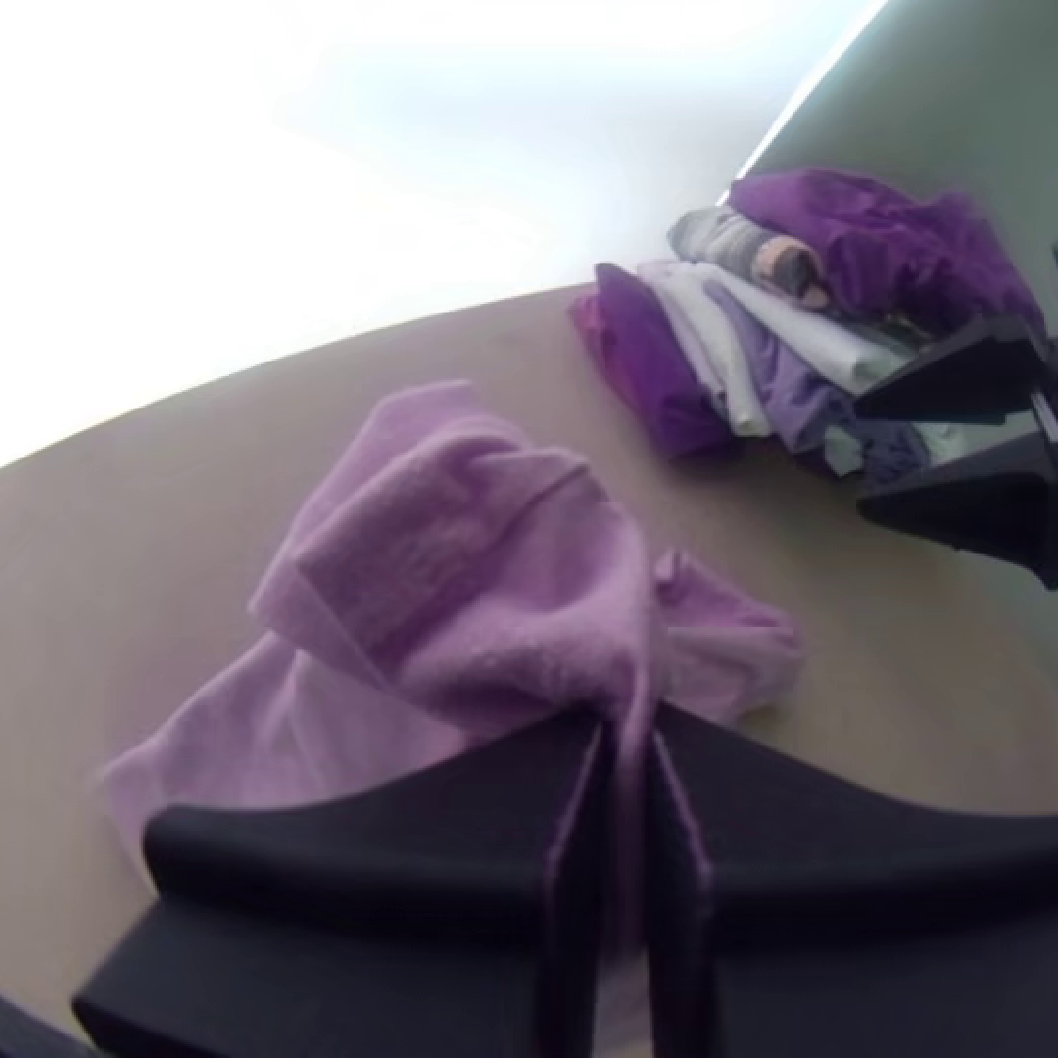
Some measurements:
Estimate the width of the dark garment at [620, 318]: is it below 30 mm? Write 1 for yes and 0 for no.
0
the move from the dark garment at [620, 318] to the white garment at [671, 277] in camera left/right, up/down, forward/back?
39 mm to the right, 37 mm up and 6 mm forward.
